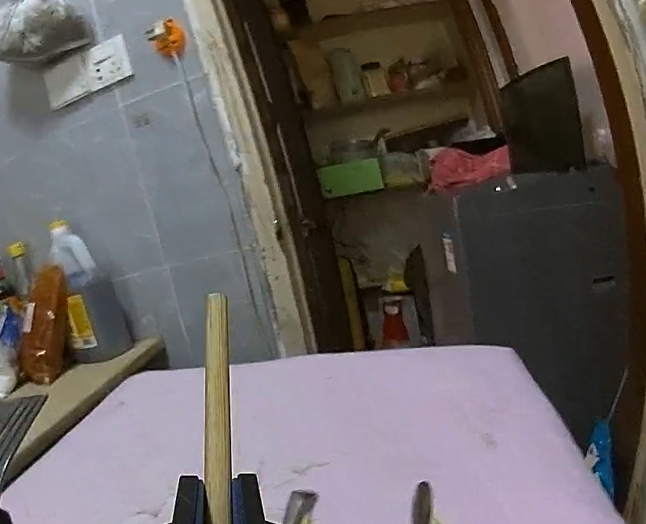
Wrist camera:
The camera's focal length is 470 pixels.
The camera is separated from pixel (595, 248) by one thousand sixty-four millimetres.
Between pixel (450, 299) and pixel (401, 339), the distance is four hundred fifty-seven millimetres.
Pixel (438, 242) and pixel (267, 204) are six hundred ninety millimetres apart.
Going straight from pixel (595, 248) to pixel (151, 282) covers one thousand forty-three millimetres.
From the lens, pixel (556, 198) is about one thousand fifty-eight millimetres away.
